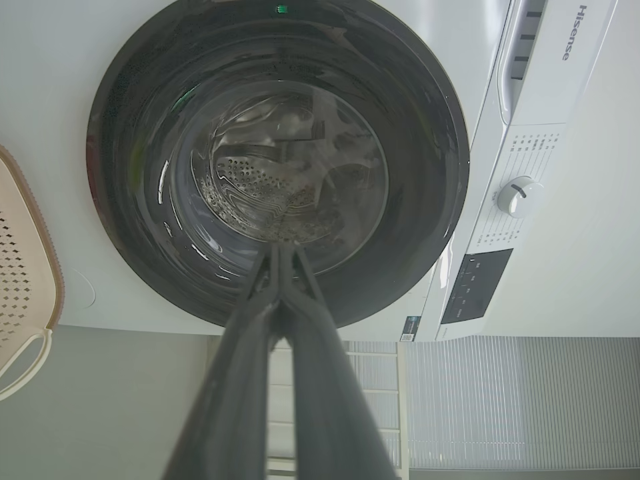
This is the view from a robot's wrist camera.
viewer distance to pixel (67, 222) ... 19 inches
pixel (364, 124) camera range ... 17 inches
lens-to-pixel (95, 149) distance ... 15 inches
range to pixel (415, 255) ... 19 inches
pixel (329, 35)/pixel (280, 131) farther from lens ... pixel (280, 131)
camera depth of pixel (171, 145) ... 17 inches
